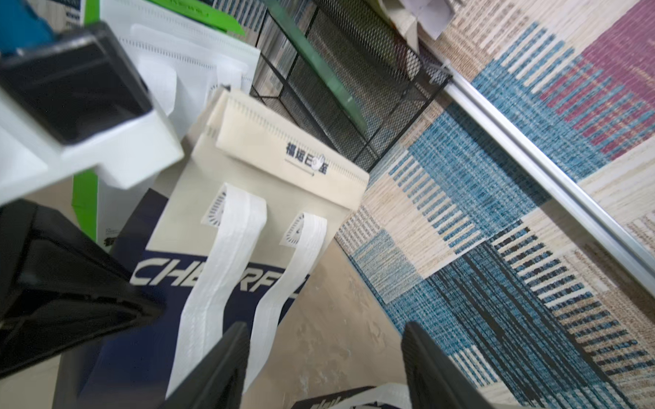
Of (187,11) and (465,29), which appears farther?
(465,29)

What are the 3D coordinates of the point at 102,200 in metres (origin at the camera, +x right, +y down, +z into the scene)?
(-0.210, -0.004, 0.228)

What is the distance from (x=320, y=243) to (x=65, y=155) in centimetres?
13.6

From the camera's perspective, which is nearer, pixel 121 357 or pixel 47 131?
pixel 47 131

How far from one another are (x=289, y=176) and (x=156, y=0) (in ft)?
0.555

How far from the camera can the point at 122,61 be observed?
78mm

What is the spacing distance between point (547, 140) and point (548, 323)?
0.936 feet

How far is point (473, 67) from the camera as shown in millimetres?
415

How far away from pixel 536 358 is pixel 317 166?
54.4 cm

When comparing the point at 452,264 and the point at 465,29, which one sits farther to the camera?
the point at 452,264

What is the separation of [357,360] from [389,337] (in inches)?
4.21

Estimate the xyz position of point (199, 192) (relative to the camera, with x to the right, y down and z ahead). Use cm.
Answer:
(-6.8, -0.6, 13.0)

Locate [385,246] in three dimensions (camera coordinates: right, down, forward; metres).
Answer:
(0.132, 0.087, 0.567)

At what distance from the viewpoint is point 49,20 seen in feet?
1.237

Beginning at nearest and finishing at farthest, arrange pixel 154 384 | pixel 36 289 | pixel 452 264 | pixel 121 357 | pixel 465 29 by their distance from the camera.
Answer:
pixel 36 289 → pixel 121 357 → pixel 154 384 → pixel 465 29 → pixel 452 264

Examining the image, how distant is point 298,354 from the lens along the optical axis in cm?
38.2

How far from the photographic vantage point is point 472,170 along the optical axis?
447 millimetres

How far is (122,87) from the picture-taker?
3.14 inches

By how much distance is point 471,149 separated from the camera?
1.447ft

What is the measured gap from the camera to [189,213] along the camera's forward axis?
0.439 feet

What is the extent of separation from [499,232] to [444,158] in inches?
6.10

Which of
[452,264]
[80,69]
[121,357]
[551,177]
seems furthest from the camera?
[452,264]

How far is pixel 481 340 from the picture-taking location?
1.593ft
